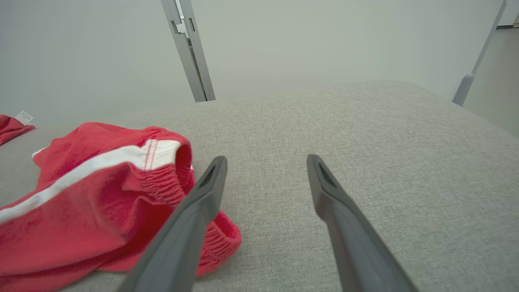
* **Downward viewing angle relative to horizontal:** 39°
